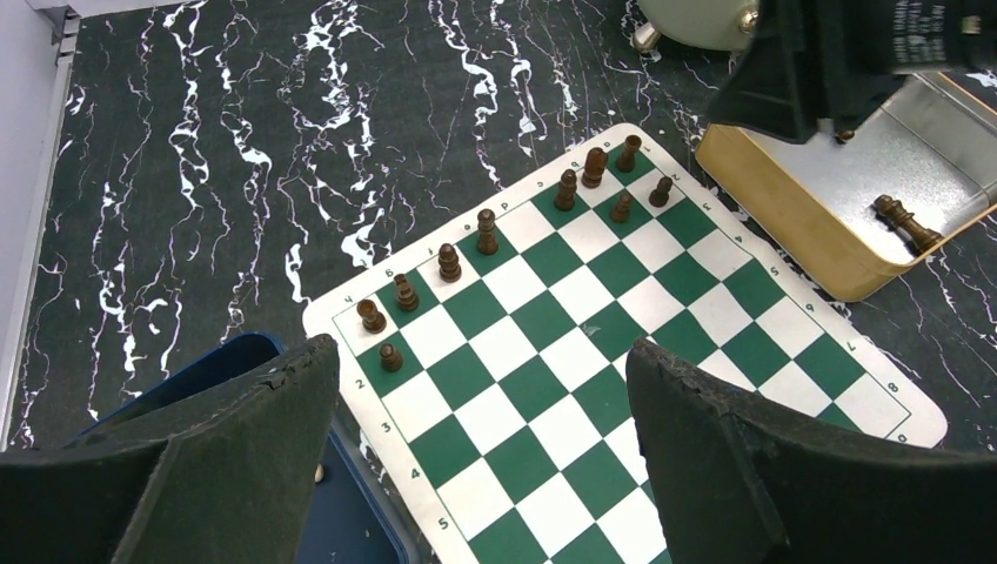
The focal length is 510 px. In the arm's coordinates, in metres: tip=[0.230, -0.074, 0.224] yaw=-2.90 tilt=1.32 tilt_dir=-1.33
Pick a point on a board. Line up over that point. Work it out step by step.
Board: pixel (496, 423)
Going straight down, the gripper lands at: (485, 450)
Error right in the image ≈ 0.007 m
Error up in the image ≈ 0.018 m
Image right, in the arm's axes = (cos(yaw), sin(yaw)) = (cos(-2.90), sin(-2.90)) = (-0.971, -0.239)
Image up, in the arm's axes = (-sin(yaw), cos(yaw)) = (0.239, -0.971)
Move = error right × image right + error up × image up = 0.007 × (-0.971, -0.239) + 0.018 × (0.239, -0.971) = (-0.002, -0.019) m
Goal = tip + move = (0.230, -0.074) + (-0.002, -0.019) = (0.228, -0.093) m
Distance to move = √((-0.002)² + (-0.019)²) = 0.019 m
Lined up before moving (within 0.02 m)? 0.019 < 0.02, so yes
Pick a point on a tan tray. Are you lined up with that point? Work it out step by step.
Tan tray: pixel (815, 214)
Going straight down, the gripper lands at: (485, 450)
Error right in the image ≈ 0.237 m
Error up in the image ≈ 0.154 m
Image right, in the arm's axes = (cos(yaw), sin(yaw)) = (cos(-2.90), sin(-2.90)) = (-0.971, -0.239)
Image up, in the arm's axes = (-sin(yaw), cos(yaw)) = (0.239, -0.971)
Move = error right × image right + error up × image up = 0.237 × (-0.971, -0.239) + 0.154 × (0.239, -0.971) = (-0.193, -0.206) m
Goal = tip + move = (0.230, -0.074) + (-0.193, -0.206) = (0.037, -0.280) m
Distance to move = √((-0.193)² + (-0.206)²) = 0.282 m
Lined up (within 0.02 m)? 0.282 ≥ 0.02, so no
